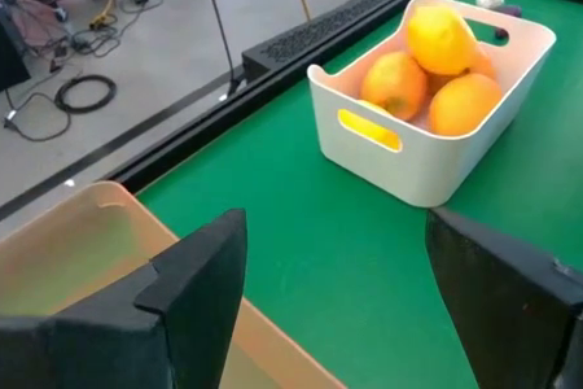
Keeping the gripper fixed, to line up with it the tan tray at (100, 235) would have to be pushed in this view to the right.
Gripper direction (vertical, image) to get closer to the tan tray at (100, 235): down.
